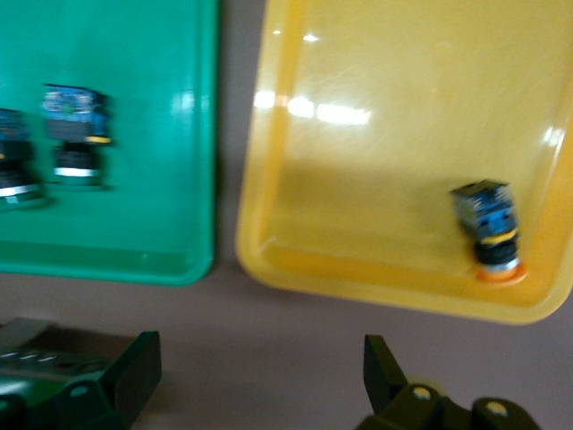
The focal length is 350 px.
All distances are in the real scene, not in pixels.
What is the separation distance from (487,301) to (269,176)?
20.5cm

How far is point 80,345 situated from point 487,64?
429mm

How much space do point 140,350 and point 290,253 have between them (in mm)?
176

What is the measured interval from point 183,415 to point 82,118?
0.941 feet

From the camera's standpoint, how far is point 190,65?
10.72 inches

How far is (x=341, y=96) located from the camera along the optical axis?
27.2 centimetres

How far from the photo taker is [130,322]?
0.322m

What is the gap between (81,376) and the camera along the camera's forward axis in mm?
261

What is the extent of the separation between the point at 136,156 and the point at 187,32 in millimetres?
106

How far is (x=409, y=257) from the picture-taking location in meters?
0.298

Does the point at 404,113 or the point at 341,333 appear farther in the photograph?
the point at 341,333

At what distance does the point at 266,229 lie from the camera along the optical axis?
28.8 cm

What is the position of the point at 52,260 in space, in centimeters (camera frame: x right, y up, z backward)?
(-19.9, -3.9, -29.5)

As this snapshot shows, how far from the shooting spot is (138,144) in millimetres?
287

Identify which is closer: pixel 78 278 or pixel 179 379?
pixel 78 278

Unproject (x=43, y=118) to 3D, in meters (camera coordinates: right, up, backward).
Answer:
(-0.200, 0.080, -0.286)

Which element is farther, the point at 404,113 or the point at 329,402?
the point at 329,402

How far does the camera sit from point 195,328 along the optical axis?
321mm

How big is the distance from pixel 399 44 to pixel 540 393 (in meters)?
0.339

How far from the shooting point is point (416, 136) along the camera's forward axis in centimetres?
27.6

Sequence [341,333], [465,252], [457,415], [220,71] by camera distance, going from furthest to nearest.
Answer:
1. [341,333]
2. [465,252]
3. [220,71]
4. [457,415]

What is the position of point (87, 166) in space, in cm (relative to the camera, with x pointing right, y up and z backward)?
(-15.4, 3.7, -26.8)

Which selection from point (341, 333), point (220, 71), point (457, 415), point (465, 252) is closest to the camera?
point (457, 415)
